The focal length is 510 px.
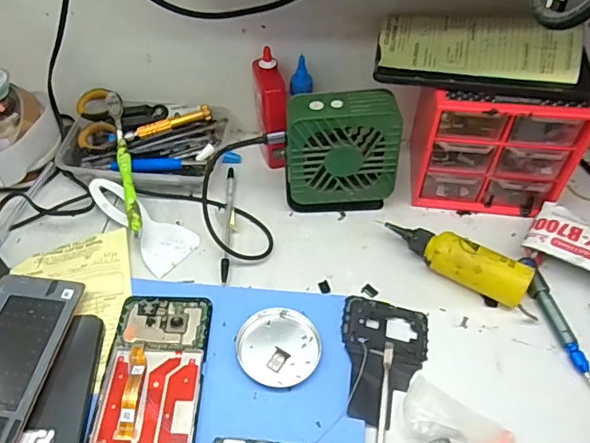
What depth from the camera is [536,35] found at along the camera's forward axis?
1.401 feet

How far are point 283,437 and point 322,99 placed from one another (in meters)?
0.269

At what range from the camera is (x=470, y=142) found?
0.456 metres

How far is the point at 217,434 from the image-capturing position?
35.4cm

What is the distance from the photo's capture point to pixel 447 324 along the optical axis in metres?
0.428

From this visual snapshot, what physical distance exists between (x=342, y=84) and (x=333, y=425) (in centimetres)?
31.8

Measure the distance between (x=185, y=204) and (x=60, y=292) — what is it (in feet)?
0.492

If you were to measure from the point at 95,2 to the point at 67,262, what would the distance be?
0.256m

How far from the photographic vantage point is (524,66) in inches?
16.66

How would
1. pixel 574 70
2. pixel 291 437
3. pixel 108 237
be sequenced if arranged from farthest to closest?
pixel 108 237, pixel 574 70, pixel 291 437

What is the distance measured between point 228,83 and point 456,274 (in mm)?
294

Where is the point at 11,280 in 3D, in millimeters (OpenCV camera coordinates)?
(-240, 50, 420)

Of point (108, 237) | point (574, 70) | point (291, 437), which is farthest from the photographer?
point (108, 237)

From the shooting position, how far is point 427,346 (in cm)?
41.3

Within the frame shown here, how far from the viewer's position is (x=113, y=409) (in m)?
0.364

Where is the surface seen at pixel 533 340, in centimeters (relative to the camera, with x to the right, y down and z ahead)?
(18.8, 9.4, 42.1)

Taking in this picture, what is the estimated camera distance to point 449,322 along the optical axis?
0.430 meters

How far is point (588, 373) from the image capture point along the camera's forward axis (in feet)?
1.309

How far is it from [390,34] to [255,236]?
0.704ft

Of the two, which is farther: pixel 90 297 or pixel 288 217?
pixel 288 217

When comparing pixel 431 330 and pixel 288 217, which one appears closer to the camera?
pixel 431 330

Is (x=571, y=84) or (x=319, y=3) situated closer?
(x=571, y=84)

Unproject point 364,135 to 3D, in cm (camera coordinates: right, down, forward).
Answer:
(5.9, -7.3, 44.4)
